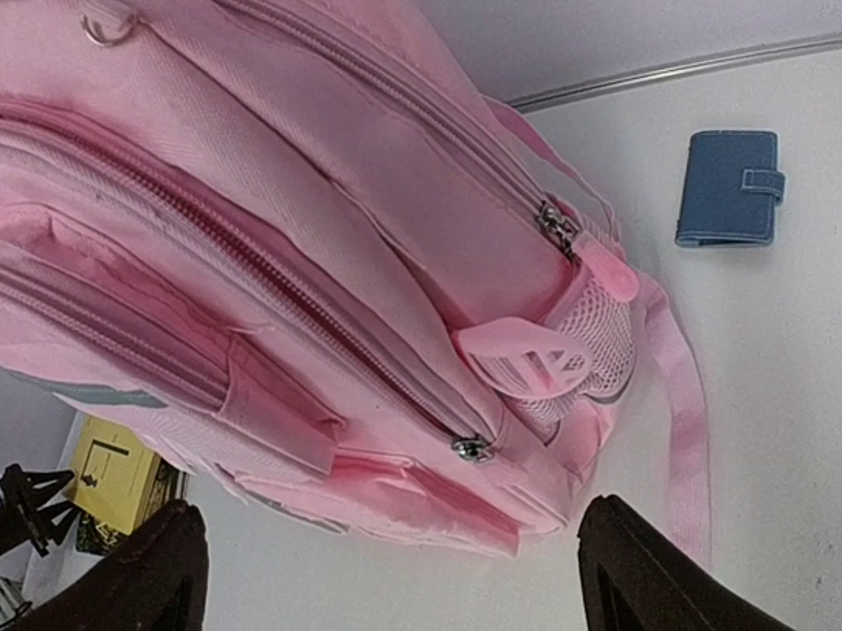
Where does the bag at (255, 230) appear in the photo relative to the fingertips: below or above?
Above.
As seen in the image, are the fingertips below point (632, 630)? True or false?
False.
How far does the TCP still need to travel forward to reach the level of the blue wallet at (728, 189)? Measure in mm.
270 mm.
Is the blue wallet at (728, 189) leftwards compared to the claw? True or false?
False.
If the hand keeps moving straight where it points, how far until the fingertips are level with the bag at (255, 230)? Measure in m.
0.048 m.
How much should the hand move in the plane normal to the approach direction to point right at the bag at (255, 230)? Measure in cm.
3.5 cm to the left / 4.1 cm up.
